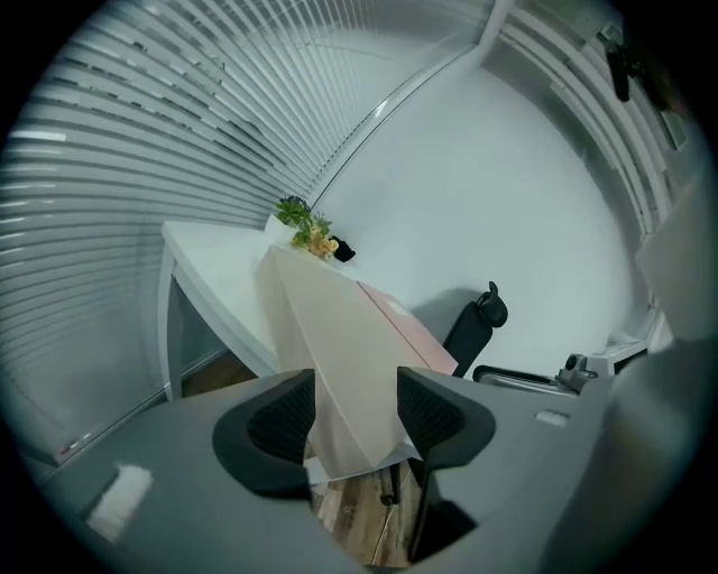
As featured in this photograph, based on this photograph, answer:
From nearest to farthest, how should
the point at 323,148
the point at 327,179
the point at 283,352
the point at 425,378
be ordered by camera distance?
the point at 425,378 < the point at 283,352 < the point at 323,148 < the point at 327,179

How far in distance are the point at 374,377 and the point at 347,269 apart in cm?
63.3

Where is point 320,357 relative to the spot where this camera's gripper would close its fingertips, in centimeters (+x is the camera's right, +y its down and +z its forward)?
(-4.5, 1.2, 3.3)

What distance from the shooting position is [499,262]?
837 mm

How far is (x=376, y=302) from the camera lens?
0.404m

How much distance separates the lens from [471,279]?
88.2 cm

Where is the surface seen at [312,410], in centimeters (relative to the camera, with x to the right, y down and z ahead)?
(-3.4, 8.7, 9.9)

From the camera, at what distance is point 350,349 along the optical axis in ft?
0.568

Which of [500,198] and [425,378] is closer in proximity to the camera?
[425,378]

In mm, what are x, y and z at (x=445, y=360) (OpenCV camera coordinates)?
(221, 198, 395)

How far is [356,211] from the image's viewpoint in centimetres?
89.4

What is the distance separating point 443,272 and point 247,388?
3.245ft

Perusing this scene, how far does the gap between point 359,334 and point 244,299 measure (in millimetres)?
166

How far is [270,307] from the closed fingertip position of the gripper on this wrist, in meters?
0.156

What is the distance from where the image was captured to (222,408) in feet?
0.158

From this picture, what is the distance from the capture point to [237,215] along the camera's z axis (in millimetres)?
372

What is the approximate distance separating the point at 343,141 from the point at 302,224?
0.415m

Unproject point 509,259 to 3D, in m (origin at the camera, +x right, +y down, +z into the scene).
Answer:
(0.893, -0.153, 0.822)

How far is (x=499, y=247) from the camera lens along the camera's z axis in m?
0.820

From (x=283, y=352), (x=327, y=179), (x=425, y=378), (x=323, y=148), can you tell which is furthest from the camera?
(x=327, y=179)

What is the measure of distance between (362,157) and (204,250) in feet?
3.024

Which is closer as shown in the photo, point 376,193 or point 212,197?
point 212,197

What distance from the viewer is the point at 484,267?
858 mm

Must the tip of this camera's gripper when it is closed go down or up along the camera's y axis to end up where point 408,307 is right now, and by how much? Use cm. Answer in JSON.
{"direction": "down", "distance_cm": 8.1}

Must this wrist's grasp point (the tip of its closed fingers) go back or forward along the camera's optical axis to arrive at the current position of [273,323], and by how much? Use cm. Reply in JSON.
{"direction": "forward", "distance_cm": 8.1}

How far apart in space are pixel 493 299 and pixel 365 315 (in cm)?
72.4

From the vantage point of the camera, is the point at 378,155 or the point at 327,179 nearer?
the point at 327,179
